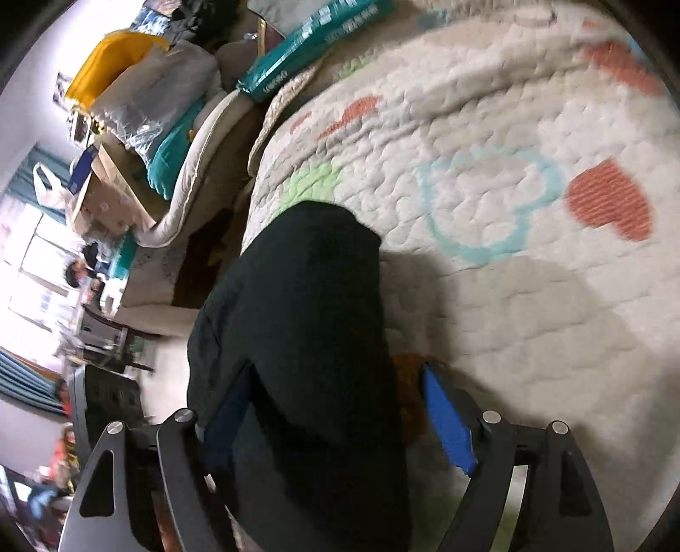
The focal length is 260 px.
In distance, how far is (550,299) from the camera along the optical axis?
0.096m

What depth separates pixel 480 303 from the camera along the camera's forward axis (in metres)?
0.121

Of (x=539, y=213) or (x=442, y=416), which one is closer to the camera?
(x=442, y=416)

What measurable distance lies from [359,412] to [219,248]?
4.051 feet

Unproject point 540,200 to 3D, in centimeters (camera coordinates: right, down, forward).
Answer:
(11.6, -5.3, 10.8)

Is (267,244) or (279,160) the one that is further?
(279,160)

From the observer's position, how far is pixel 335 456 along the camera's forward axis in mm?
91

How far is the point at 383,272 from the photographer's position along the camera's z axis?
165 mm

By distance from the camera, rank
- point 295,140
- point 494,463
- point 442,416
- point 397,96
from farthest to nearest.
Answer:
point 295,140 → point 397,96 → point 442,416 → point 494,463

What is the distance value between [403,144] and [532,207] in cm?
11.7

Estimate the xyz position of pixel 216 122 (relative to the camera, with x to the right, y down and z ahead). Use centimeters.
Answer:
(-22.6, -31.9, 37.8)

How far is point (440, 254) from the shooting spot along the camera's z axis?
144mm

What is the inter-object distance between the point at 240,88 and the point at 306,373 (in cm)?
54.6

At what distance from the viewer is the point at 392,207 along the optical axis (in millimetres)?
174

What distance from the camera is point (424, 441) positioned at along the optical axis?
11.4 centimetres

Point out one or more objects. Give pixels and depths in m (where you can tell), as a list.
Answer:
- pants [306, 339]: 0.105 m
- teal packet [310, 33]
- quilt [488, 148]: 0.136 m

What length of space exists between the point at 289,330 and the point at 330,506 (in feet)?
0.257

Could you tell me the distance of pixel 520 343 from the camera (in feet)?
0.331
